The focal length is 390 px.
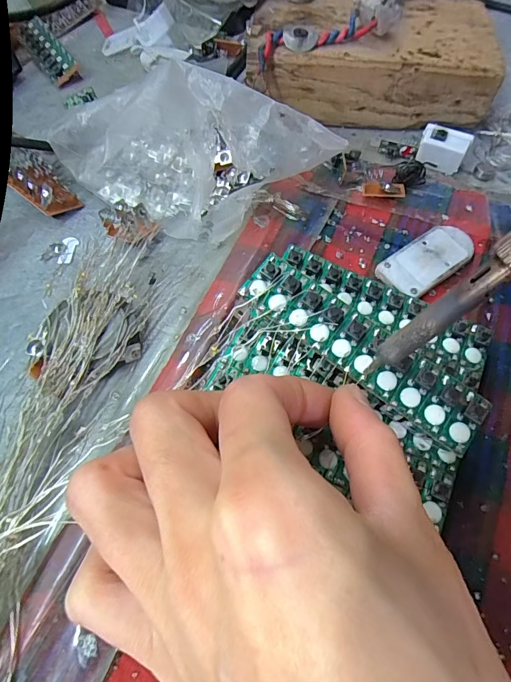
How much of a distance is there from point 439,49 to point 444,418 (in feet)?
0.707

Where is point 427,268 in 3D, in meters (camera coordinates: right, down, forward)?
(0.082, -0.035, 0.188)

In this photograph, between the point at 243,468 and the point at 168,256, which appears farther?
the point at 168,256

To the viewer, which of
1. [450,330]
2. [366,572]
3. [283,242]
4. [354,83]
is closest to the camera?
[366,572]

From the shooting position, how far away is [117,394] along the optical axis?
0.166 metres

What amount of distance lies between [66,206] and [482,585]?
0.248 m

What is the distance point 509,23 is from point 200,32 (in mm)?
245

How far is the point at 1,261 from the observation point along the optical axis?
0.645ft

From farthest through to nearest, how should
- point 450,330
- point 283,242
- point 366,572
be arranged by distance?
point 283,242 > point 450,330 > point 366,572

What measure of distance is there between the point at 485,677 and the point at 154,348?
14.9 cm

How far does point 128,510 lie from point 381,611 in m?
0.060

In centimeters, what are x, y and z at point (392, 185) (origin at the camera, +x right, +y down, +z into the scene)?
(7.3, -8.2, 20.9)

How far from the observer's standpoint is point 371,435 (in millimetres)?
110

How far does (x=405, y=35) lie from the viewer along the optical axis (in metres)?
0.231

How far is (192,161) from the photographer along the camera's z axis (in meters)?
0.211

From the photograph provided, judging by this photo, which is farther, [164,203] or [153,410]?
[164,203]

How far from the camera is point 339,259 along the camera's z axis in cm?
19.8

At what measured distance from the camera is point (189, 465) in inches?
3.75

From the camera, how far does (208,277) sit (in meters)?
0.194

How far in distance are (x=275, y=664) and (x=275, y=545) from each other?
18 mm

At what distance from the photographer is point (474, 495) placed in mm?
149

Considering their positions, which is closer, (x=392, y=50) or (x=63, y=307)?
(x=63, y=307)

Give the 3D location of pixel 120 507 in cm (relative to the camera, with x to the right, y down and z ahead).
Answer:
(-3.3, 4.0, 9.5)
